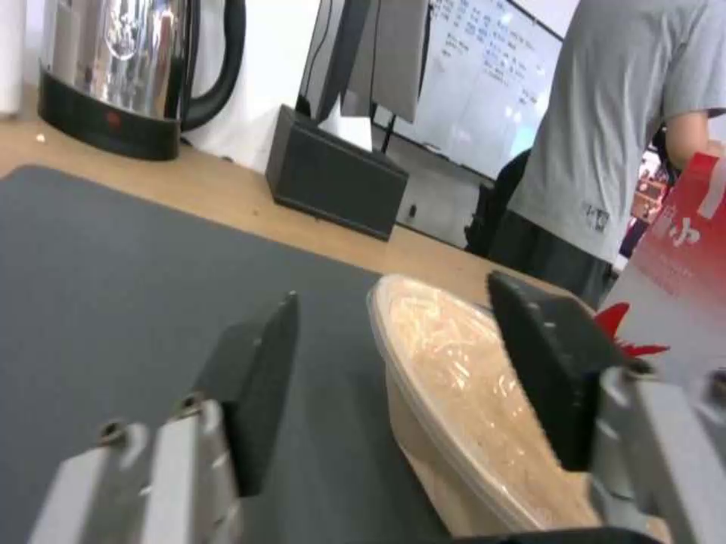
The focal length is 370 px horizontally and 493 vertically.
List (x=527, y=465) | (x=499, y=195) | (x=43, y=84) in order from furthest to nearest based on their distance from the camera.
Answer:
(x=499, y=195), (x=43, y=84), (x=527, y=465)

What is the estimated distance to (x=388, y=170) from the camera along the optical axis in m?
0.590

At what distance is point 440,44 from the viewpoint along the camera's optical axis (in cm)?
248.8

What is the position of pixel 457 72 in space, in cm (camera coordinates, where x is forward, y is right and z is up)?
(257.9, 66.3, 107.2)

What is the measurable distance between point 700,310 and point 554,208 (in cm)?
61.4

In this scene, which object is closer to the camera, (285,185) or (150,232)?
(150,232)

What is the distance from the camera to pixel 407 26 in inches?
60.55

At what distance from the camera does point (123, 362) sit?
0.213 m

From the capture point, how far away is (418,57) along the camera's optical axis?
61.65 inches

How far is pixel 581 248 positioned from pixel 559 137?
0.874 feet

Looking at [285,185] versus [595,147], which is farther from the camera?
[595,147]

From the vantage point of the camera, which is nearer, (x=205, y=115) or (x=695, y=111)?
(x=205, y=115)

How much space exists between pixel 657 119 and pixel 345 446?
1.223 metres

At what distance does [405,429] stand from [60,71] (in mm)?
474

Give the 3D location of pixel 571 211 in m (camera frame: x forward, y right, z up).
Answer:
(1.056, 0.599, 0.138)

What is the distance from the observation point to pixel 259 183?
592 millimetres

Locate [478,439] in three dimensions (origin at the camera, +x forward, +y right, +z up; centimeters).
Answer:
(23.2, 7.2, -7.8)

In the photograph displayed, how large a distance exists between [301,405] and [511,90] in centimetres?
293.3

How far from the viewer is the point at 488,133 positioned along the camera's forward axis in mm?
2788

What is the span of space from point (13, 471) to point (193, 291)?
15.3 cm

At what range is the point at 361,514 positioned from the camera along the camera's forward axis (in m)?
0.203

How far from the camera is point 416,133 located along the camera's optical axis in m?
2.668

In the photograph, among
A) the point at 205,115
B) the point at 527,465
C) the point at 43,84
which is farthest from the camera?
the point at 205,115
